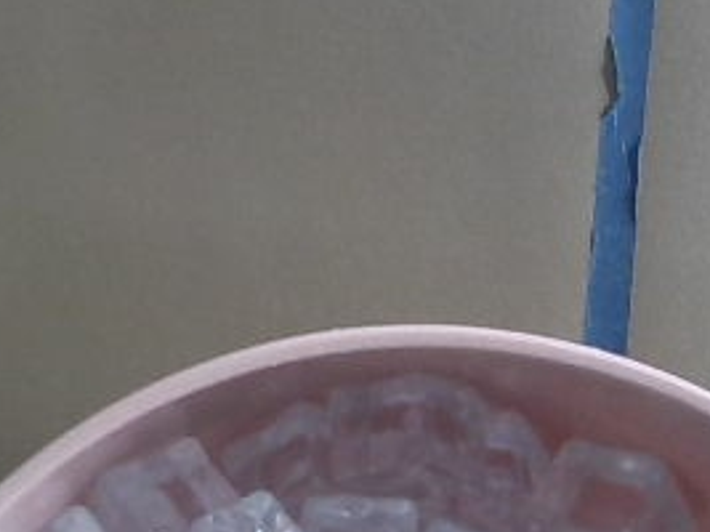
Could you tell me how far apart the surface at column 256, row 357 and the surface at column 86, row 466 really are? Answer in a sentence. Answer: Measured in 3D, the distance from the surface at column 256, row 357 to the surface at column 86, row 466 is 4.2 centimeters.
Could you tell me how far apart the surface at column 517, row 293 and the surface at column 126, row 54 really are? Answer in a sentence. Answer: Measured in 3D, the distance from the surface at column 517, row 293 to the surface at column 126, row 54 is 11.0 centimeters.
Could you tell me how far apart the surface at column 94, row 520 and the surface at column 243, row 94 really are? Answer in a sentence. Answer: Measured in 3D, the distance from the surface at column 94, row 520 to the surface at column 243, row 94 is 11.0 centimeters.
Is the surface at column 243, row 94 at less than 51 centimeters from the camera? (yes/no) Answer: yes
